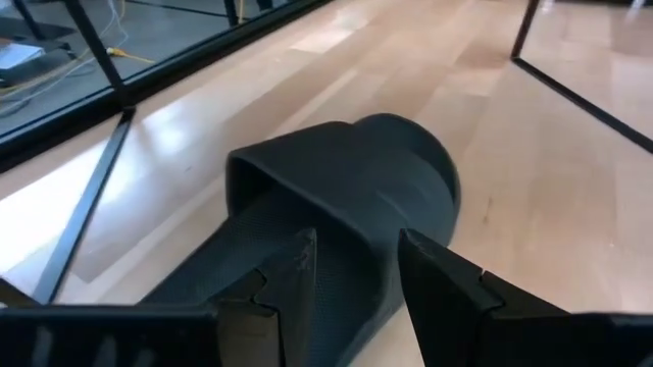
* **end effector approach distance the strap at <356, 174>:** 3.9 cm
